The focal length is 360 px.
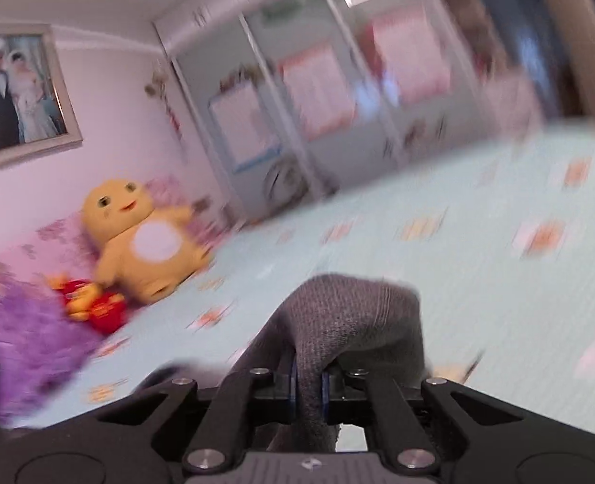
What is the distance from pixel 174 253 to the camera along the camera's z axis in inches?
58.85

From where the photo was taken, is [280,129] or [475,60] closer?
[475,60]

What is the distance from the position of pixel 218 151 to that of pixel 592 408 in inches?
113.31

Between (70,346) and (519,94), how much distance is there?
9.271 ft

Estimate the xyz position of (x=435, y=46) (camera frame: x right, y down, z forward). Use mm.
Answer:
(915, -1359, 2056)

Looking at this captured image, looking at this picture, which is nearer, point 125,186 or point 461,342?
point 461,342

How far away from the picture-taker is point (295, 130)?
258.3 cm

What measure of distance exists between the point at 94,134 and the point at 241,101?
119.1cm

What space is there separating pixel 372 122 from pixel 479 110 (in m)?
0.764

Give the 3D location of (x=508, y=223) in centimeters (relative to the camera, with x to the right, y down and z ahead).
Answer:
(44.8, -4.8, 66.9)

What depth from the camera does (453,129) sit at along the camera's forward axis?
2231 mm

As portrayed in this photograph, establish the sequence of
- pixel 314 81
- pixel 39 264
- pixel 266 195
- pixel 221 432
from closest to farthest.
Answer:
pixel 221 432
pixel 39 264
pixel 314 81
pixel 266 195

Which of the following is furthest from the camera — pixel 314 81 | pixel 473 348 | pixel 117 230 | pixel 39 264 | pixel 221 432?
pixel 314 81

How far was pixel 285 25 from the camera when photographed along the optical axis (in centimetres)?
231.0

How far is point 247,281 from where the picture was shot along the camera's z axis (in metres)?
1.092

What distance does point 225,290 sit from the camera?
3.618 ft

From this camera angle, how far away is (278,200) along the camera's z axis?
281.2 cm

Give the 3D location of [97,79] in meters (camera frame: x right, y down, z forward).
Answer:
(-1.296, -1.073, 1.884)

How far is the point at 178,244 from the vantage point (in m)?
1.534

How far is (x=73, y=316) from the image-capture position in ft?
3.720

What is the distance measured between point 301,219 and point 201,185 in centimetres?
129.0

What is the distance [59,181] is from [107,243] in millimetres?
541

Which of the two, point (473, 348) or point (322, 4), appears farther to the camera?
point (322, 4)
